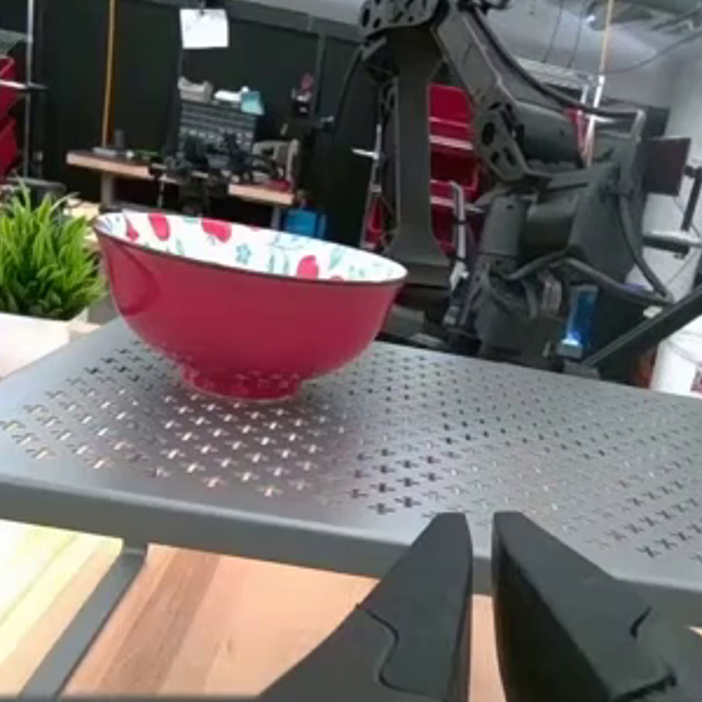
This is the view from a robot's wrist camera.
Q: Give your best guess for how wide the red floral bowl is. Use centimeters. A rough figure will do.
A: 9
Q: Give the depth of the red floral bowl relative to the camera. Use centimeters. A rough figure will do.
A: 24
